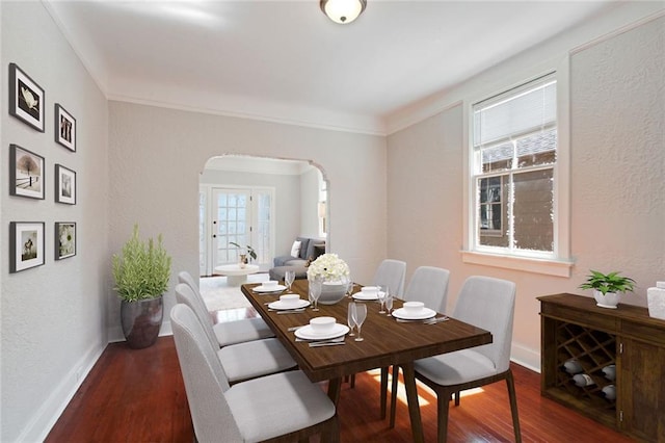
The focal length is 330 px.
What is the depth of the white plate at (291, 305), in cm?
204.7
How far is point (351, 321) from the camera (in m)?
1.54
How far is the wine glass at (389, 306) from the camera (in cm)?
189.2
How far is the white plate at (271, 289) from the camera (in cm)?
253.5
